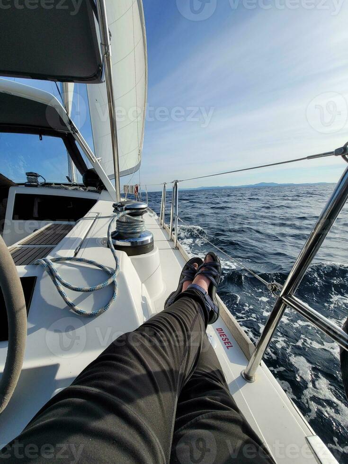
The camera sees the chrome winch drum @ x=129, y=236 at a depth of 98.4cm.
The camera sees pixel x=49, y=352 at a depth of 56.3cm.
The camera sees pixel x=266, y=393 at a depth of 68.9cm.
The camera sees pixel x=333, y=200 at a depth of 51.0cm.
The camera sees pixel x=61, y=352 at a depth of 56.9cm.
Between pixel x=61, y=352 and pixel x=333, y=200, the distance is 68.9cm.
